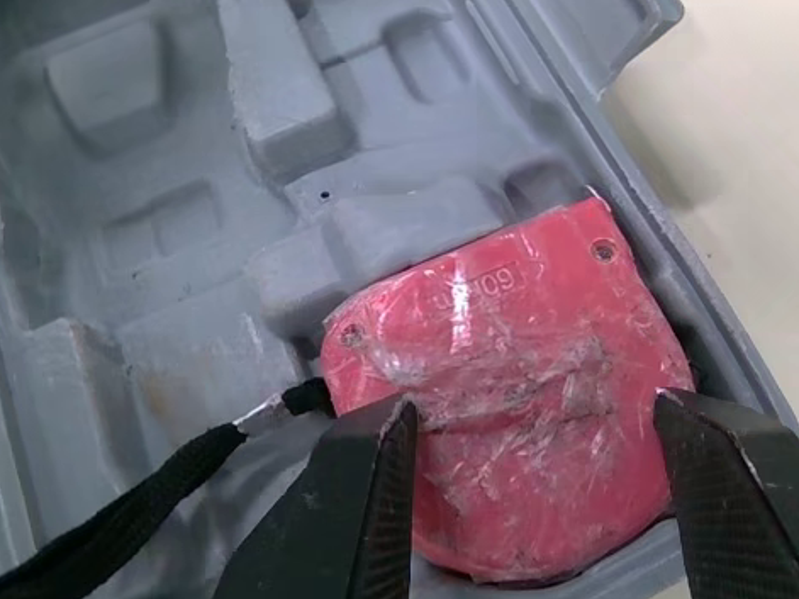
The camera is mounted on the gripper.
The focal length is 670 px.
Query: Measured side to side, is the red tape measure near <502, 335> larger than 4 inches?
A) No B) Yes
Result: A
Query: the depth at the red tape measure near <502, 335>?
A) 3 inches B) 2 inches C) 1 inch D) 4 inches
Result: D
